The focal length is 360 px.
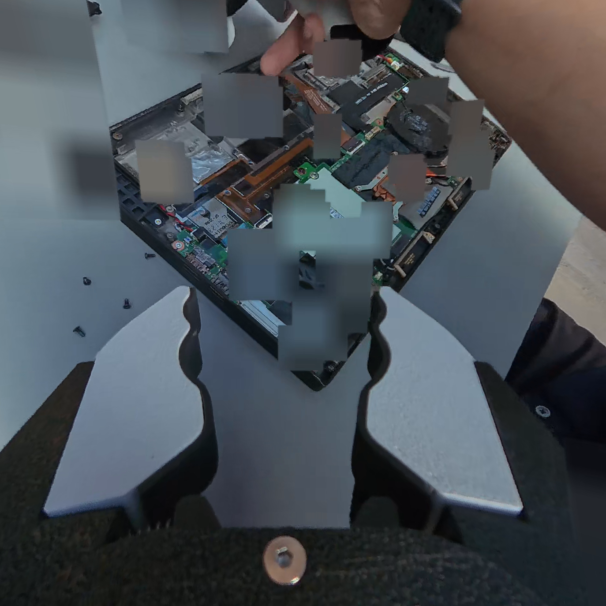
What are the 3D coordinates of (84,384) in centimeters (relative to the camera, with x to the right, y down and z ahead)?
(-5.1, 1.9, 7.9)

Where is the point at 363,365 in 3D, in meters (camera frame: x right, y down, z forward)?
(0.037, 0.040, 0.221)

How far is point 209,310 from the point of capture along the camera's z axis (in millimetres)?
207

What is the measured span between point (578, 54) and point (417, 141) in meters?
0.13

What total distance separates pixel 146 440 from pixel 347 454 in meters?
0.15

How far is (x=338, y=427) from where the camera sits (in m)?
0.20

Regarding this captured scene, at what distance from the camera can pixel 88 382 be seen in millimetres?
80

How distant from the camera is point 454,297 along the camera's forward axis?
267 mm

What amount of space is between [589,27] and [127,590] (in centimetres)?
27.2

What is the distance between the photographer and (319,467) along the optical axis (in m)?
0.19

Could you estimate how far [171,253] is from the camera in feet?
0.67

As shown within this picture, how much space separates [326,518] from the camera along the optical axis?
177 mm

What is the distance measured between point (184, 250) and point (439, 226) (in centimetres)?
19.3

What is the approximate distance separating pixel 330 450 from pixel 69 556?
0.518 feet

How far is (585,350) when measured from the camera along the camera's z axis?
0.40m

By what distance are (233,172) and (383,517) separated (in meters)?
0.23

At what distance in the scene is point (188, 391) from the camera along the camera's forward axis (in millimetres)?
78

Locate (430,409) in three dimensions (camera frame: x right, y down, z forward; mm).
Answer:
(27, 23, 77)
